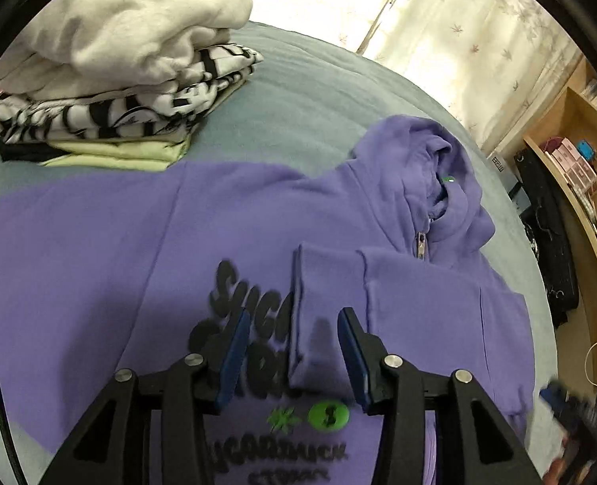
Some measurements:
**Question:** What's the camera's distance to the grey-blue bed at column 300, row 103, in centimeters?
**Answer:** 30.5 centimeters.

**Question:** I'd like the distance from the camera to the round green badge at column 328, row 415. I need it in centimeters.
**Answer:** 11.5 centimeters.

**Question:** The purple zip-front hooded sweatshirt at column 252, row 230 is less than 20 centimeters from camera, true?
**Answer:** Yes.

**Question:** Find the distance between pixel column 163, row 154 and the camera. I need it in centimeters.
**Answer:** 16.9 centimeters.

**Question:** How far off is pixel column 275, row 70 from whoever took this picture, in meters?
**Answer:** 0.344 meters.

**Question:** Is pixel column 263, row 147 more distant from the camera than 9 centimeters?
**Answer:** Yes.

